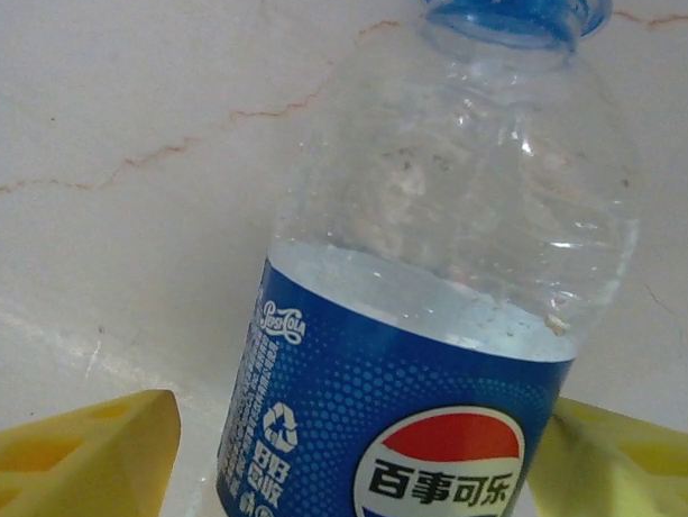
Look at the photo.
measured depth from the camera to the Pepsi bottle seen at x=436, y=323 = 0.06m
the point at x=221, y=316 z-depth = 0.11m
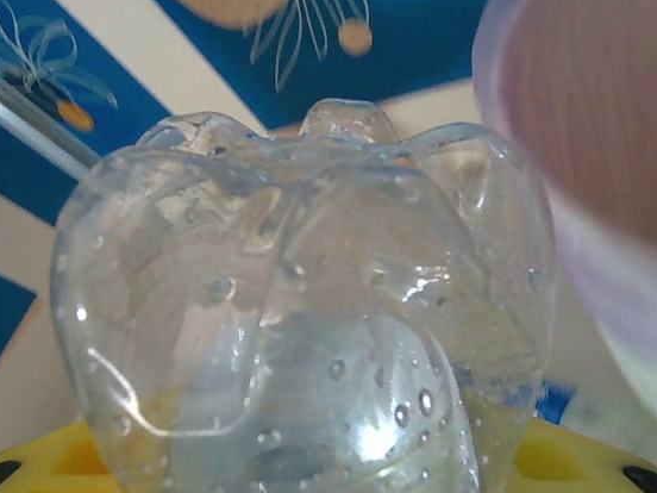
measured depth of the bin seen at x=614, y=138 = 0.31m
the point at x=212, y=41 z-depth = 0.52m
